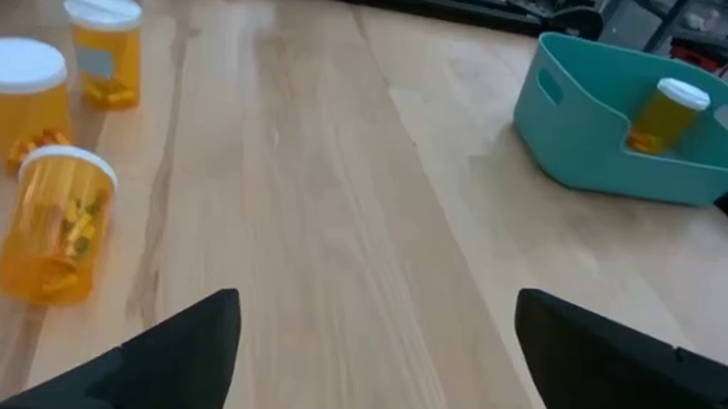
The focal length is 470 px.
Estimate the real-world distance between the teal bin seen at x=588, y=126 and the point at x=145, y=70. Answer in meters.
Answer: 0.348 meters
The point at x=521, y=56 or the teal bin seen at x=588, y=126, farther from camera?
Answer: the point at x=521, y=56
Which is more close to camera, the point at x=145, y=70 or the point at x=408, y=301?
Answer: the point at x=408, y=301
